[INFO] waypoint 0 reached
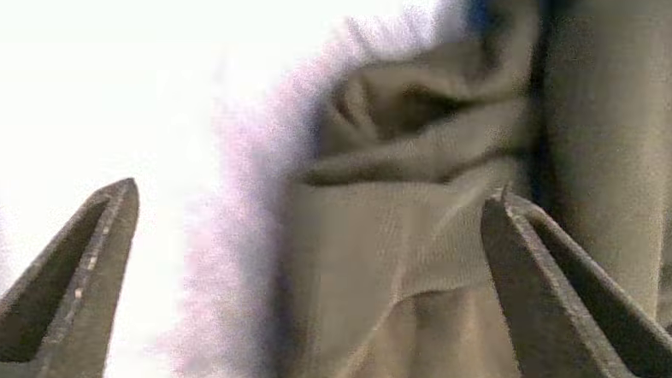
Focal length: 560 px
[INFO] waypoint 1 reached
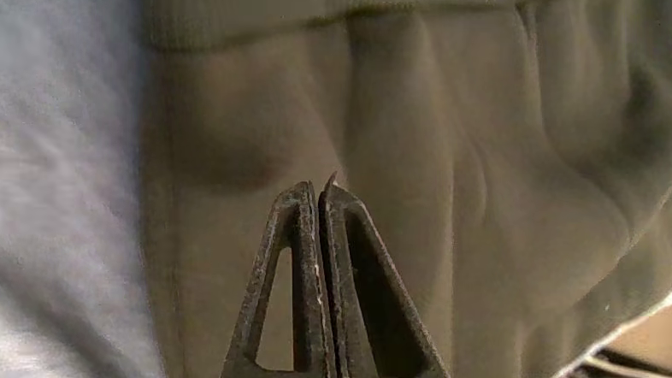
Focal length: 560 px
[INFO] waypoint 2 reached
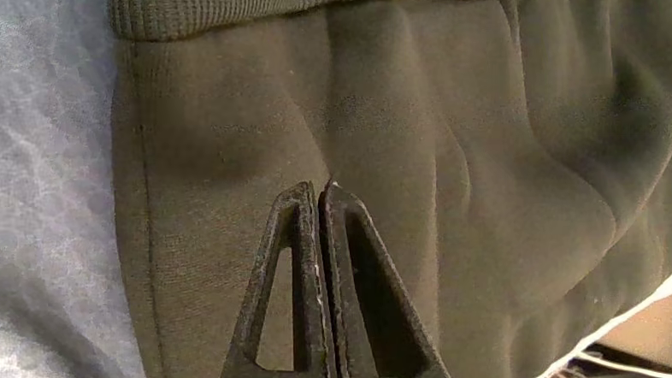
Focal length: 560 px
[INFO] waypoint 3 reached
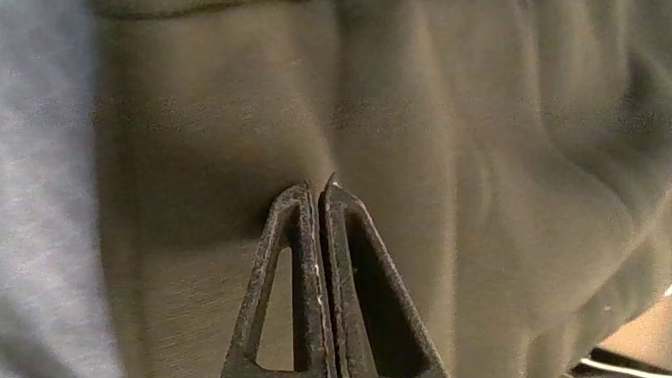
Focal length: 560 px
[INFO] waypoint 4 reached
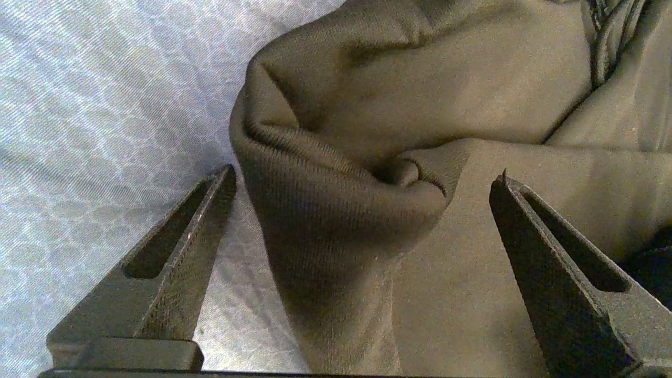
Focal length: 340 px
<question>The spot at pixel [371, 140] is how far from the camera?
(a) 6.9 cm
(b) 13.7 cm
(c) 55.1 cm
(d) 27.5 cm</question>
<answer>(b) 13.7 cm</answer>
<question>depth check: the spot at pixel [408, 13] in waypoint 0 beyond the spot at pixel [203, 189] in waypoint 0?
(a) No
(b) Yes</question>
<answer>(b) Yes</answer>
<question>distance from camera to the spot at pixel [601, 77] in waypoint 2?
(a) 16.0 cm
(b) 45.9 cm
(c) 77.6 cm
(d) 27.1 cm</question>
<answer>(d) 27.1 cm</answer>
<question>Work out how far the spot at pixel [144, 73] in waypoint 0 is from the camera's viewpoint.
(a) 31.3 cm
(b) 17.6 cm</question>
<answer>(b) 17.6 cm</answer>
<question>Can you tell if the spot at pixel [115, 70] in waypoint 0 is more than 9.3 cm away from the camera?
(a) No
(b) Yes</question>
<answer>(b) Yes</answer>
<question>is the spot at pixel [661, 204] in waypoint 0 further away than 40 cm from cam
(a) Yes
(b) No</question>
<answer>(b) No</answer>
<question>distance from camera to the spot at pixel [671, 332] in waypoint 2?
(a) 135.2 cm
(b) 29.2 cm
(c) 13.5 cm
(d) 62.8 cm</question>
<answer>(a) 135.2 cm</answer>
